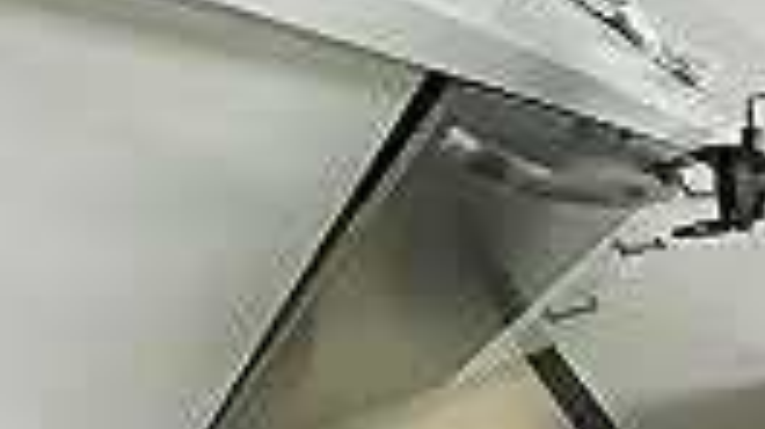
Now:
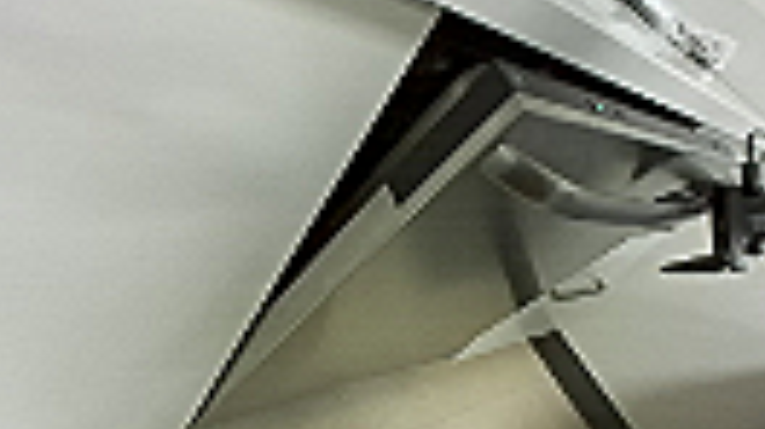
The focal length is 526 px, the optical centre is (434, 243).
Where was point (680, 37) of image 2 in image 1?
[667, 59]
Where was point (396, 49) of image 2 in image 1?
[377, 99]
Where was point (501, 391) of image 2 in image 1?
[500, 410]
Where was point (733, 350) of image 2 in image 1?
[730, 364]
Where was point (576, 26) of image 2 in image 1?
[552, 69]
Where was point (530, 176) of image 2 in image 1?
moved
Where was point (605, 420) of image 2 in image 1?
out of view
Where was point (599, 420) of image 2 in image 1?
out of view
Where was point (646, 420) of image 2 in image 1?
out of view
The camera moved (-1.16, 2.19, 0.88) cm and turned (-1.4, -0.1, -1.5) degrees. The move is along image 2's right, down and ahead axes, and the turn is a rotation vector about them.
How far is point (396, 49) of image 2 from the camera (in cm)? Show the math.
Same point in image 1: (377, 99)
Lens distortion: small
Without the rotation = (377, 99) rotated by (1.4, 0.1, 1.5) degrees = (382, 84)
Shift in y = 84 - 49 = 35 px
Pixels from centre = 84 - 243 = -159 px
Depth = (focal length · move down - pixels from centre · move ahead) / shift = (526 · 2.19 - (-159) · 0.88) / 35 = (1151.94 - (-139.92)) / 35 = 1291.86 / 35 = 36.9 cm
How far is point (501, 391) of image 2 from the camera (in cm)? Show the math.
Same point in image 1: (500, 410)
Lens distortion: small
Without the rotation = (500, 410) rotated by (1.4, 0.1, 1.5) degrees = (496, 398)
Shift in y = 398 - 391 = 7 px, too small to triangulate
Estimated depth ≈ 144.7 cm
